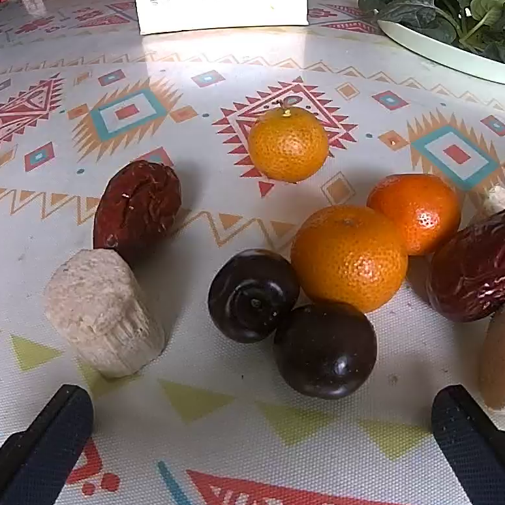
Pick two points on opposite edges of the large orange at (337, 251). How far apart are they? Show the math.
Actual size: about 3.6 cm
Endpoints: (293, 240), (406, 270)
Size in pixels = sqrt((406 - 293)^2 + (270 - 240)^2) = 117 px
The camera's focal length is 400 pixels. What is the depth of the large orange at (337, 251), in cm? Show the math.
Distance = focal length * actual size / size in pixels = 400 * 3.6 / 117 = 12.3 cm
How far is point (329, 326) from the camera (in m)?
0.106
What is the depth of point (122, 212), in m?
0.129
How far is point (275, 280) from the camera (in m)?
0.112
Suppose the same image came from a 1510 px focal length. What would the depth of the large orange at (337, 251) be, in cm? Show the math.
Distance = focal length * actual size / size in pixels = 1510 * 3.6 / 117 = 46.5 cm
